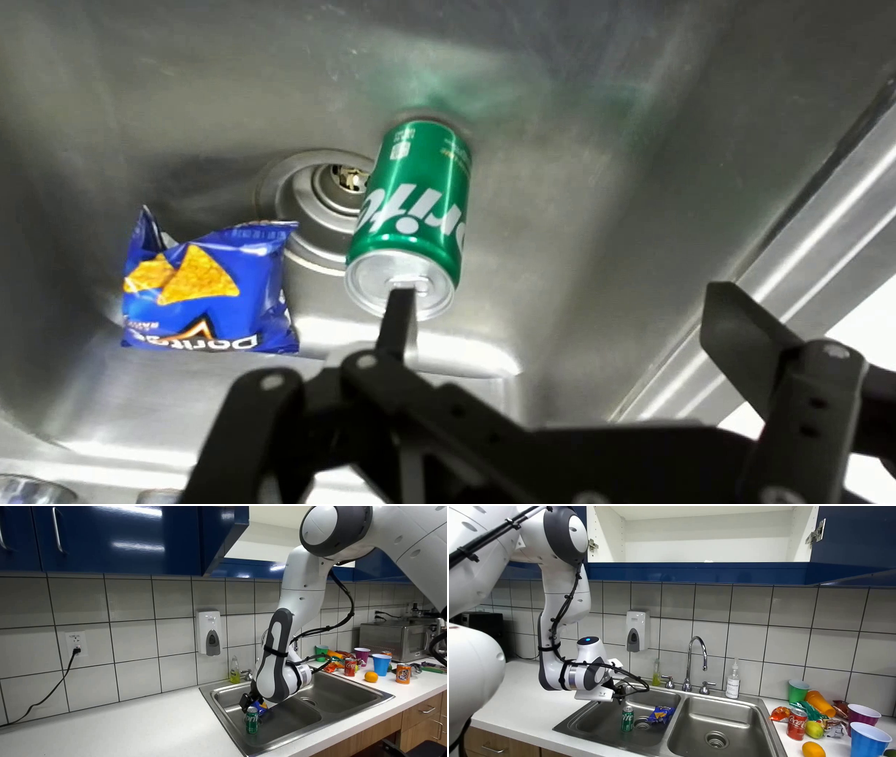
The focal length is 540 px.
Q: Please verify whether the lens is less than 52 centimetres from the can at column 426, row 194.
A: Yes.
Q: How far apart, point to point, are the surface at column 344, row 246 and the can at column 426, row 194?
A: Approximately 12.8 centimetres.
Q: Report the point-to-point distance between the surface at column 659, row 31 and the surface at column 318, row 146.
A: Approximately 18.9 centimetres.
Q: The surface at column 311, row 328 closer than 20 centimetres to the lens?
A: No.
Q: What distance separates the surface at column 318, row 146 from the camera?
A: Approximately 31.1 centimetres.
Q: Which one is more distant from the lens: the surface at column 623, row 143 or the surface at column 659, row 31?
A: The surface at column 623, row 143.
